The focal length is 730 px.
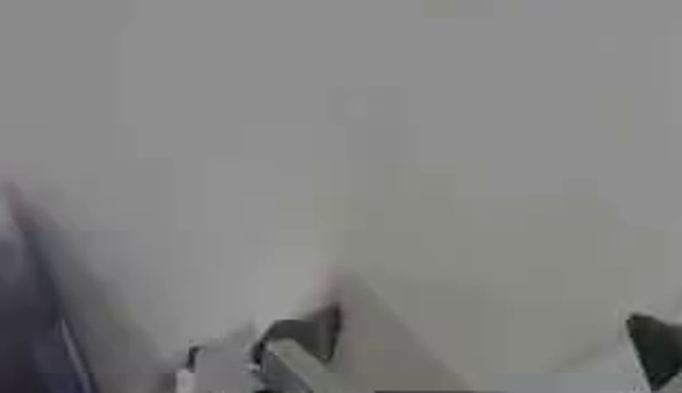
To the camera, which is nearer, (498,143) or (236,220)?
(498,143)

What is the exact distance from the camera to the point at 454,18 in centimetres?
63.7

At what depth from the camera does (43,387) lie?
0.78 meters

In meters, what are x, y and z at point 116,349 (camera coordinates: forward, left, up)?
(0.821, 0.229, -0.158)

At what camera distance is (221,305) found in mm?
773

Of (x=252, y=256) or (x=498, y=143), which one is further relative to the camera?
(x=252, y=256)

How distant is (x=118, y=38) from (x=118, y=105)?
2.58 inches

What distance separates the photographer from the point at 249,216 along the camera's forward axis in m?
0.74

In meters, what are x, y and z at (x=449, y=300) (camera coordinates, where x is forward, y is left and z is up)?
(0.699, -0.105, -0.099)

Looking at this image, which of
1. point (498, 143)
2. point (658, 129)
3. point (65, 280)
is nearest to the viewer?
point (658, 129)

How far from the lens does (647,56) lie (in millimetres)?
593

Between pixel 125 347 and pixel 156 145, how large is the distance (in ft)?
0.72

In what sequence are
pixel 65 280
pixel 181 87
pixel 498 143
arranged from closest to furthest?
pixel 498 143 < pixel 181 87 < pixel 65 280

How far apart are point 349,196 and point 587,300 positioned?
0.795 feet

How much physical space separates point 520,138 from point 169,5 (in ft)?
1.17

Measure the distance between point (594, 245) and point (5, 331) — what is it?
0.59m

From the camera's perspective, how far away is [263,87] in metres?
0.71

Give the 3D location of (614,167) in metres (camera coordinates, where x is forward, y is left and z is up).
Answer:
(0.623, -0.242, 0.025)

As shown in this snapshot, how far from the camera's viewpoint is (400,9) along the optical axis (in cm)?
65.1

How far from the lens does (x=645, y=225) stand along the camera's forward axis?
626mm

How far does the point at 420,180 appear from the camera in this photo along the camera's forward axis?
680 mm

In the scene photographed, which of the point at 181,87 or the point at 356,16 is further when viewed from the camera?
the point at 181,87

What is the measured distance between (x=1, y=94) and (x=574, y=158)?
57.9cm
